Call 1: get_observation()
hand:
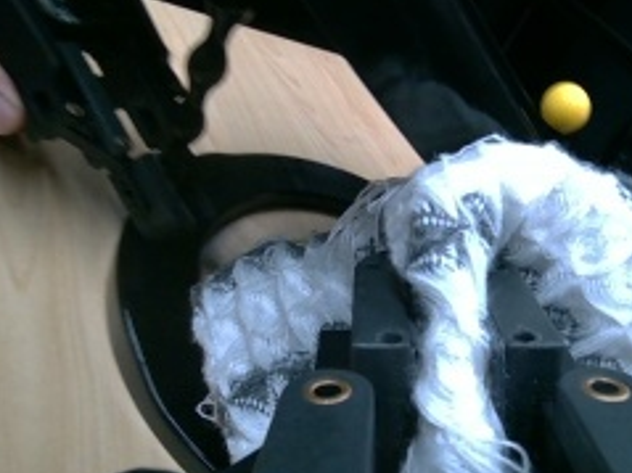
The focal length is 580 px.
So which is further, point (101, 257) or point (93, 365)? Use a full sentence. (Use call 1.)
Between point (101, 257) and point (93, 365), the more distant from the lens is point (101, 257).
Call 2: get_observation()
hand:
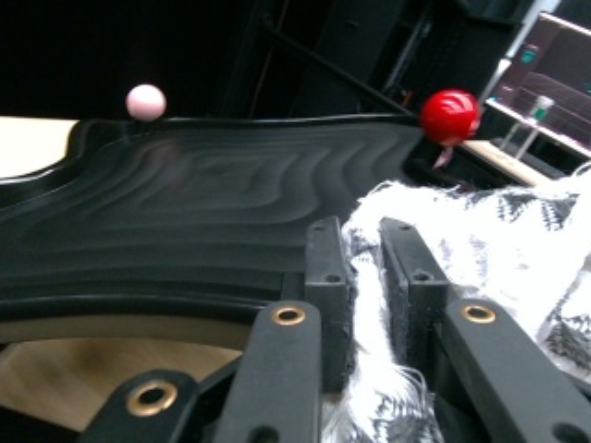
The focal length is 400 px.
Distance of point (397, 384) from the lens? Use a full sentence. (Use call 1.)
Point (397, 384) is at a depth of 7.5 centimeters.
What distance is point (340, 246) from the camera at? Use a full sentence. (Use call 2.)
From where the picture was taken, point (340, 246) is about 9.2 centimeters away.
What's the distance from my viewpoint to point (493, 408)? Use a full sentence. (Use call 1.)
From the lens, point (493, 408) is about 7.5 centimeters away.
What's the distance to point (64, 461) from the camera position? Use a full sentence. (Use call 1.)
The camera sees point (64, 461) at a depth of 21.2 centimeters.
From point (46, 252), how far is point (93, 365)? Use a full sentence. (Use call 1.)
The straight-line distance between point (46, 252) and point (93, 365) is 6.3 centimeters.
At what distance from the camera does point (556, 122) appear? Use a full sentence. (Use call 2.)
The distance between the lens and point (556, 122) is 132.3 centimeters.
